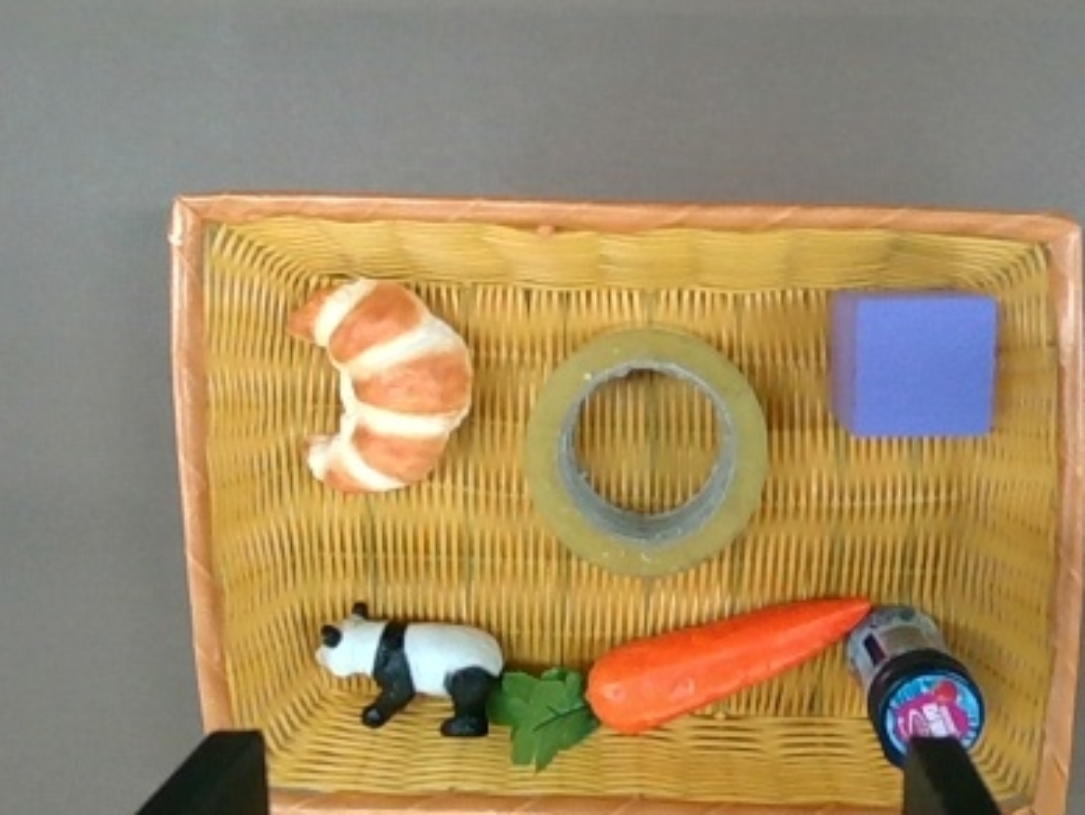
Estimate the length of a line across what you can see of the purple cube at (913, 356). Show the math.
Physical size ≈ 6.3 cm
Opposite edges: (913, 291), (913, 436)
Size in pixels = 436 - 291 = 145 px
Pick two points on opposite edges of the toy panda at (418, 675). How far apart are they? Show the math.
Physical size ≈ 8.4 cm
Opposite edges: (320, 655), (489, 691)
Size in pixels = √((489 - 320)² + (691 - 655)²) = 173 px
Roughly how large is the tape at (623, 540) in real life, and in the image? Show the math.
Physical size ≈ 11.2 cm
Opposite edges: (645, 330), (645, 576)
Size in pixels = 576 - 330 = 246 px
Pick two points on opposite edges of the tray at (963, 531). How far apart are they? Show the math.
Physical size ≈ 39.6 cm
Opposite edges: (181, 505), (1079, 525)
Size in pixels = √((1079 - 181)² + (525 - 505)²) = 898 px
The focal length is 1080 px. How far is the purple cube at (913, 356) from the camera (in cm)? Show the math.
Distance = focal length × physical size / size in pixels = 1080 × 6.3 / 145 = 46.9 cm
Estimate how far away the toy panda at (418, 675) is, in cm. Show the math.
Distance = focal length × physical size / size in pixels = 1080 × 8.4 / 173 = 52.4 cm
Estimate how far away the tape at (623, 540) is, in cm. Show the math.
Distance = focal length × physical size / size in pixels = 1080 × 11.2 / 246 = 49.2 cm
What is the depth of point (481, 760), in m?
0.51
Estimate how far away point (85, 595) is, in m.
0.55
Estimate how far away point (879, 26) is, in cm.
51.8
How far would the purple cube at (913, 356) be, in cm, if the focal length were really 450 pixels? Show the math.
Distance = focal length × physical size / size in pixels = 450 × 6.3 / 145 = 19.6 cm
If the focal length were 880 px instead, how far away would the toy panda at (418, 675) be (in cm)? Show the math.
Distance = focal length × physical size / size in pixels = 880 × 8.4 / 173 = 42.7 cm
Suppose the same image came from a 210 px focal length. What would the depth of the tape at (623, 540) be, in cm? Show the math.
Distance = focal length × physical size / size in pixels = 210 × 11.2 / 246 = 9.6 cm
